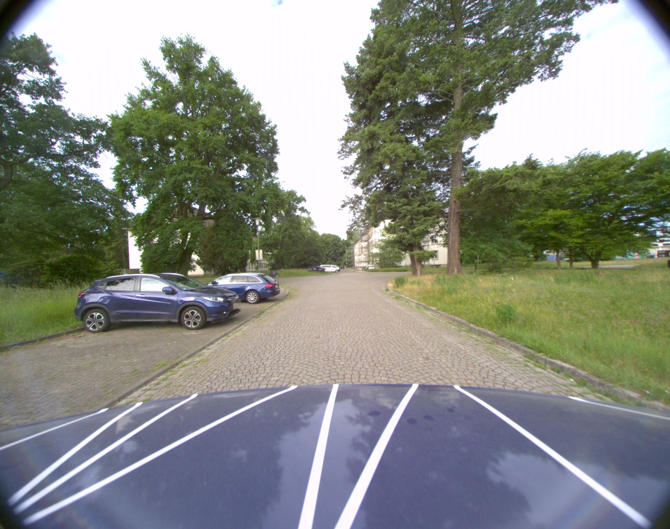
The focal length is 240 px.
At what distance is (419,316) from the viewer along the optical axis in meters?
7.96

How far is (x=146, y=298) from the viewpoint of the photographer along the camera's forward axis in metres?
6.42

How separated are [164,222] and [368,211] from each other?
25049 millimetres

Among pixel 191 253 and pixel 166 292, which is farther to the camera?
pixel 191 253

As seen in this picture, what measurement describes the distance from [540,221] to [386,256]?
94.6ft

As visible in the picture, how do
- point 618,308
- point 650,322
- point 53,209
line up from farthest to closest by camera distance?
point 53,209
point 618,308
point 650,322

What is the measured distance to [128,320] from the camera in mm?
6349

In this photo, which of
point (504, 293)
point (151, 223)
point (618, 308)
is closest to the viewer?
point (618, 308)

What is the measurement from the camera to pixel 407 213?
17289 mm

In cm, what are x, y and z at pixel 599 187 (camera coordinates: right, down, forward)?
(2116, -639, 1895)

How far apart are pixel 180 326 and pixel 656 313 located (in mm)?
11616

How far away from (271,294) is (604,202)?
97.2 feet

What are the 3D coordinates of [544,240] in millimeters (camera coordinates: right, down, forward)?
(22502, -2895, 25409)

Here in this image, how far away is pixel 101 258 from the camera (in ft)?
73.6

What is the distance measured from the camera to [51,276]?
22049 millimetres

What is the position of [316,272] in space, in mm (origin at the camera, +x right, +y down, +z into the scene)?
(-3852, 984, 45332)

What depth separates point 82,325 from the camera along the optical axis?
638 cm

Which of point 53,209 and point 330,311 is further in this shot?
point 53,209

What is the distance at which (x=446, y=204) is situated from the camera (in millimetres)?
20535

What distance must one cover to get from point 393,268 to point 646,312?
128 feet

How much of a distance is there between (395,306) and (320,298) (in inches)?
172

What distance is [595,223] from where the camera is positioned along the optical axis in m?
24.8
